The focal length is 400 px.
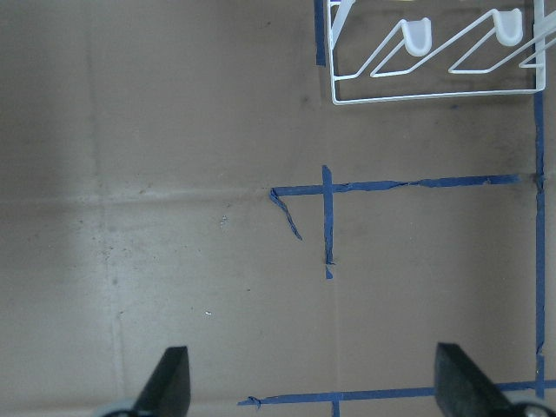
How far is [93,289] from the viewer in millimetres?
459

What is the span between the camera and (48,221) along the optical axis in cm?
45.3

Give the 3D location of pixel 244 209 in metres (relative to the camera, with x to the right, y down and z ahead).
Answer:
(-0.040, 0.001, 0.454)

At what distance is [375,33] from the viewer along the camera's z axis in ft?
1.448

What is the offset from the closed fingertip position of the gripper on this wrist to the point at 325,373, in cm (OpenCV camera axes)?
(4.1, 13.4, 30.7)

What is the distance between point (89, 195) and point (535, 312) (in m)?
0.526

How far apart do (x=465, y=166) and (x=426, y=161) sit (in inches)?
1.71

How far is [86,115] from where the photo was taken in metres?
0.445

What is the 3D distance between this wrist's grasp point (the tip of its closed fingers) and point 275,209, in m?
0.300

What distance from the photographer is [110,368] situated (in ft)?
1.528

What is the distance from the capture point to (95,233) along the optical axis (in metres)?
0.454

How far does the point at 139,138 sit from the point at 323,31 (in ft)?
0.767

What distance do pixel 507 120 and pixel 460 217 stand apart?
0.119 meters

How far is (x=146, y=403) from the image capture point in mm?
111

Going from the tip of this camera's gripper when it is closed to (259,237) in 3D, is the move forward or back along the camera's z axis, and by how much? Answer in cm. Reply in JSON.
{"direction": "forward", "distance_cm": 29.6}

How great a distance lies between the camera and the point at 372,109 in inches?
17.60

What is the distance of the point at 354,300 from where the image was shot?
18.16 inches

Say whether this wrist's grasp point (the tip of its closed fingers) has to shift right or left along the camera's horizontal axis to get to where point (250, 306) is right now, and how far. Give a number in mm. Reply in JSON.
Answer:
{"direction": "left", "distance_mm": 45}

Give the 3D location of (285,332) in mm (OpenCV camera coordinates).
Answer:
(6, 142, 464)

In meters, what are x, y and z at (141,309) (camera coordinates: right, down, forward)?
(-0.158, 0.115, 0.461)

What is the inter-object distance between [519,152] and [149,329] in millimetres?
464

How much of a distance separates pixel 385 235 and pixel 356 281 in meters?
0.062
